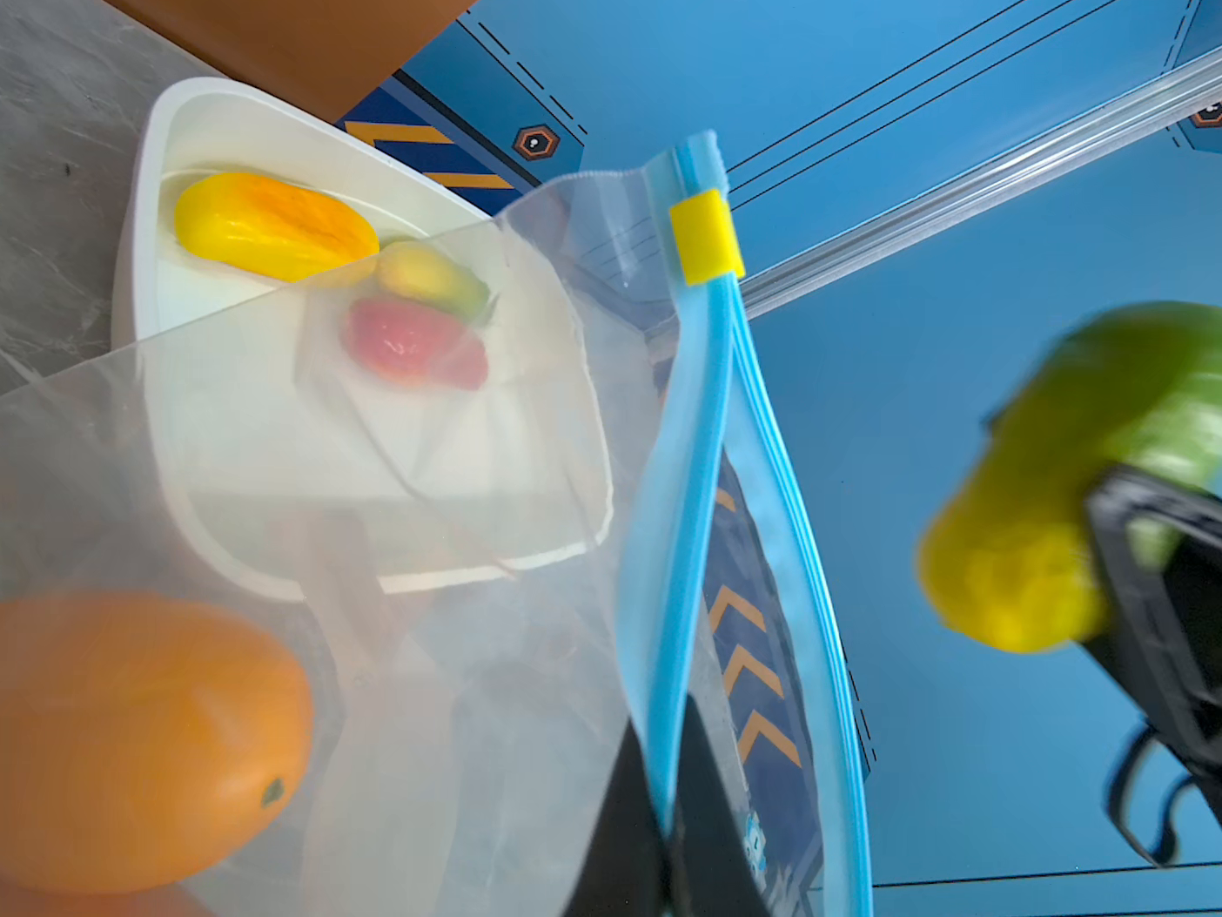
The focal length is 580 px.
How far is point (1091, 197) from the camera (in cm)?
76.4
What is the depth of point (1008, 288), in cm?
79.2
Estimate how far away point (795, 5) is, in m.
0.514
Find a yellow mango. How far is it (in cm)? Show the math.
Position in the image: (253, 223)
Opposite edges: (263, 274), (289, 184)
Span in pixels = sqrt((289 - 263)^2 + (274 - 184)^2) = 94 px
Actual span ≈ 5.8 cm
Depth = focal length * actual span / span in pixels = 580 * 5.8 / 94 = 35.8 cm
